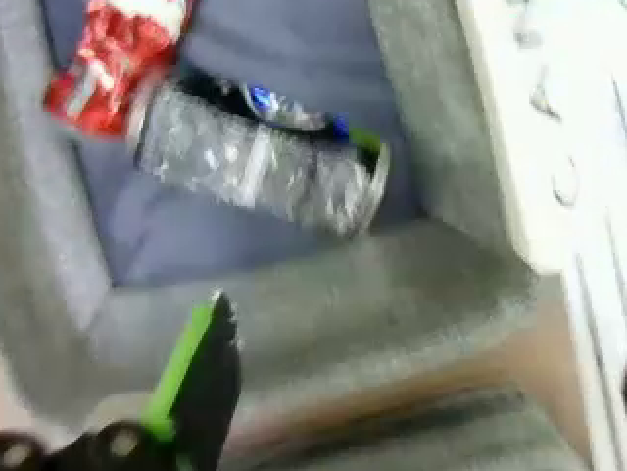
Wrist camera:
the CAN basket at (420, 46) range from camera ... 12.6 in
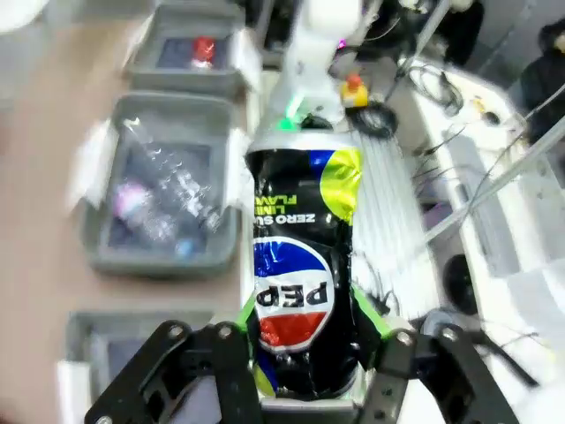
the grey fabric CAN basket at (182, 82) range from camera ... 21.6 in
